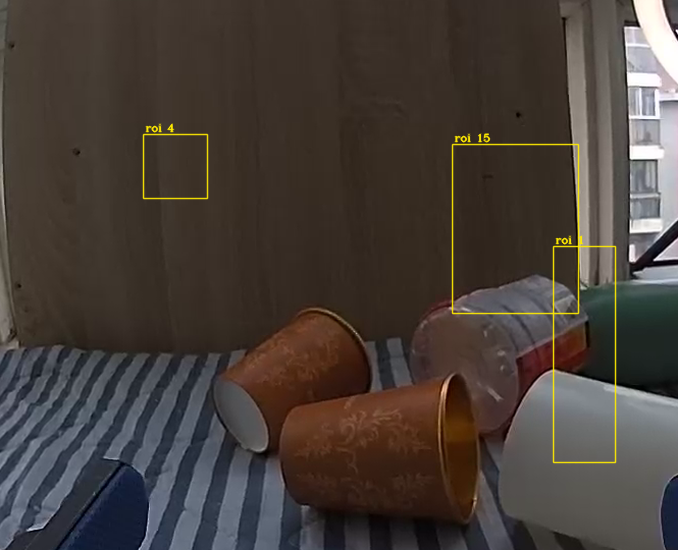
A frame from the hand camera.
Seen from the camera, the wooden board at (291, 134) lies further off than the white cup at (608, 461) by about 32.2 cm.
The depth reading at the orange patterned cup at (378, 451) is 27.2 cm.
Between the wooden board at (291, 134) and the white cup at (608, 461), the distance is 40.8 cm.
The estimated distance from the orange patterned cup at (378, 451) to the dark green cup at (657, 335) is 23.3 cm.
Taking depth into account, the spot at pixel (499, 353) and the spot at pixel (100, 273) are 39.9 cm apart.
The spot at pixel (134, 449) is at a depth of 38.2 cm.
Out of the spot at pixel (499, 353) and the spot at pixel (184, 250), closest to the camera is the spot at pixel (499, 353).
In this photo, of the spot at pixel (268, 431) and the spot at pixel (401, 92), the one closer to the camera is the spot at pixel (268, 431).
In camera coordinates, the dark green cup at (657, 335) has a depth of 38.8 cm.
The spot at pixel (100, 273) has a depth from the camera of 57.5 cm.
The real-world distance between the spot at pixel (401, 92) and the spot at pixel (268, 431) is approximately 32.8 cm.
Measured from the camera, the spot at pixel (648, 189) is 64.8 cm away.
